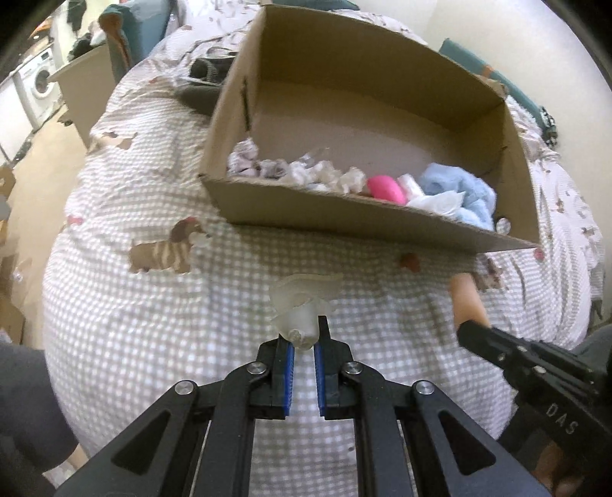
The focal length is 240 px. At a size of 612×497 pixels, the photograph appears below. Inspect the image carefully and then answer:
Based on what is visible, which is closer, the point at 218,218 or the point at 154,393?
the point at 154,393

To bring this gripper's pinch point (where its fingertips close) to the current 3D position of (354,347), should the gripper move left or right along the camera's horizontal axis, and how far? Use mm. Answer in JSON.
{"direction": "right", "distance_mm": 33}

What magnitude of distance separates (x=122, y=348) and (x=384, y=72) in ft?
1.073

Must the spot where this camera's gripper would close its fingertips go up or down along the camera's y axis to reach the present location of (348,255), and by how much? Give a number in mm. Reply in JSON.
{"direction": "up", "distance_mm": 38}

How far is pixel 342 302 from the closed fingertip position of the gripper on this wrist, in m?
0.044

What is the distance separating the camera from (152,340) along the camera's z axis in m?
0.119

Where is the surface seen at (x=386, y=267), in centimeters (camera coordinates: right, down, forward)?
(6.8, 0.6, 18.6)

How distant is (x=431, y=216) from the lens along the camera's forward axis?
110 mm

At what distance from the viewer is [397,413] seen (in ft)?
0.205

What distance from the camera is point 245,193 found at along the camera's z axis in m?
0.109

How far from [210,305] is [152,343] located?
0.047m

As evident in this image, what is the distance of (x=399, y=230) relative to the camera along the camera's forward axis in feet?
0.501

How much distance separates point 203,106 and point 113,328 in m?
0.243

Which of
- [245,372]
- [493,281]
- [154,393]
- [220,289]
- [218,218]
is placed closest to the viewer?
[245,372]

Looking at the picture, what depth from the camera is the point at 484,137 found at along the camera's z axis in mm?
197

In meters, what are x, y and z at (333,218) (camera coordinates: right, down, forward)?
(0.019, -0.025, 0.142)

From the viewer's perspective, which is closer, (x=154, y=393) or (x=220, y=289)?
(x=154, y=393)

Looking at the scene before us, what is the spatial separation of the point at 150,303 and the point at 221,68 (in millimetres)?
333

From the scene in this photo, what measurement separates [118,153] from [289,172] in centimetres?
21.6

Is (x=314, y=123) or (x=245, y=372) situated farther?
(x=314, y=123)

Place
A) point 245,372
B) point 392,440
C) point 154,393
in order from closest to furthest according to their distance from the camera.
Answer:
point 392,440 → point 245,372 → point 154,393

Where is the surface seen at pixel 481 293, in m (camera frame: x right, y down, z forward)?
(0.177, 0.033, 0.184)

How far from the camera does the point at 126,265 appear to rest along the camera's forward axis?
142 millimetres

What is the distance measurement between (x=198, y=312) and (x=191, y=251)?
4.5cm

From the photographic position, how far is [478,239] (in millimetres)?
140

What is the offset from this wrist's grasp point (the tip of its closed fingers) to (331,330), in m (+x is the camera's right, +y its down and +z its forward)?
(0.019, 0.012, 0.021)

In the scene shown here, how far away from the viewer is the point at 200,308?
13.6 cm
